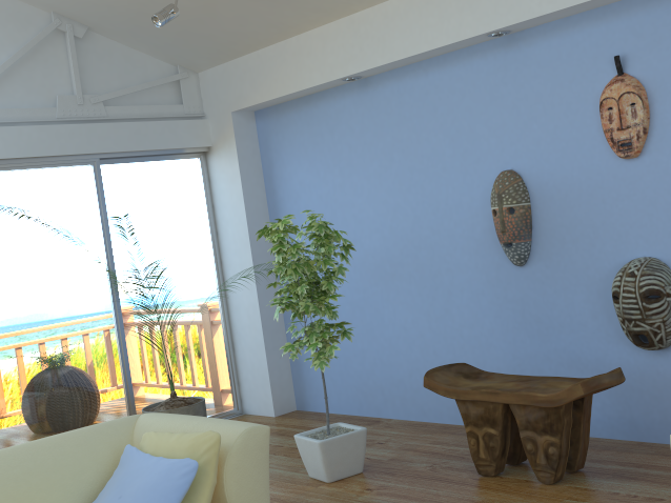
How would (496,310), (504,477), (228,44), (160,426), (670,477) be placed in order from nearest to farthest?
1. (160,426)
2. (670,477)
3. (504,477)
4. (496,310)
5. (228,44)

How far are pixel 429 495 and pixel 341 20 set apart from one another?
9.51ft

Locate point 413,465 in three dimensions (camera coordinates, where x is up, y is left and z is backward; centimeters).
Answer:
(-112, -41, -491)

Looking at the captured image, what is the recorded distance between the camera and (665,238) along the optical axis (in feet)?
14.5

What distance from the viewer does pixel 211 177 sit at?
22.9ft

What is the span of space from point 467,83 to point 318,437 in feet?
6.97

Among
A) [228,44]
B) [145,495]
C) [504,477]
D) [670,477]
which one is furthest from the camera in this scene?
[228,44]

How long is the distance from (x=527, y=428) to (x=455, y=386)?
0.43 meters

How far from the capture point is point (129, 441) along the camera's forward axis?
3.79 m

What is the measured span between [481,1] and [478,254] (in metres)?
1.43

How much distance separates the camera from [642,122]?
14.4 feet

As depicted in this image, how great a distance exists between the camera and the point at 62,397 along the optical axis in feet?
20.2

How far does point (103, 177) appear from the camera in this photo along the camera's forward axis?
649 centimetres

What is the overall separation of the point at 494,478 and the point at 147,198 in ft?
11.1

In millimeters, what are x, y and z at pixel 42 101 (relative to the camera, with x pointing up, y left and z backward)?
(983, 1913, -6225)

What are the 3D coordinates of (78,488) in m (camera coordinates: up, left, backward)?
(-0.88, 0.96, -3.57)

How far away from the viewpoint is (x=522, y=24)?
4747 mm

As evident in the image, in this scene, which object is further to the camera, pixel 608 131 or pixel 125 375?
pixel 125 375

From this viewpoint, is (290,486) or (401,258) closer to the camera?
(290,486)

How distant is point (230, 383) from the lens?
7035mm

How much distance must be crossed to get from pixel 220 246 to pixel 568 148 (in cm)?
308

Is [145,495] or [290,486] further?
[290,486]

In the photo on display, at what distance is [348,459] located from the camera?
4.87 metres
